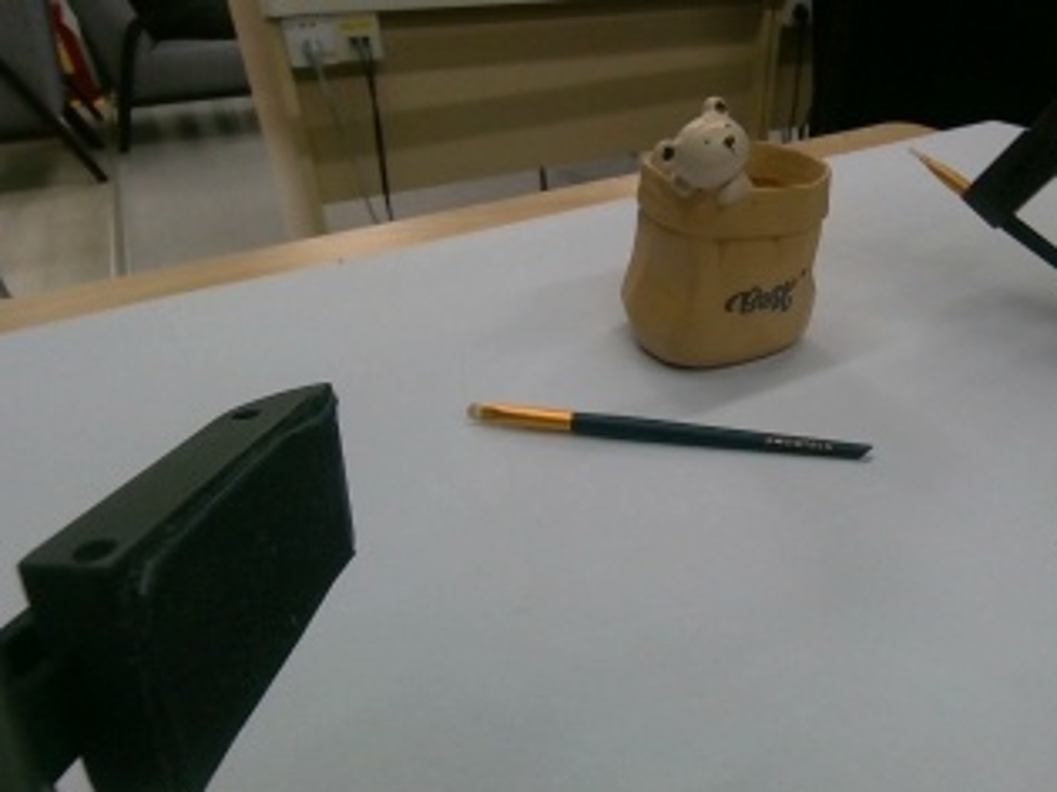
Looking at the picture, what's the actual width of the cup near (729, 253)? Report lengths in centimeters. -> 7.5
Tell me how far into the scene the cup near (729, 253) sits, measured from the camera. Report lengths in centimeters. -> 28.2
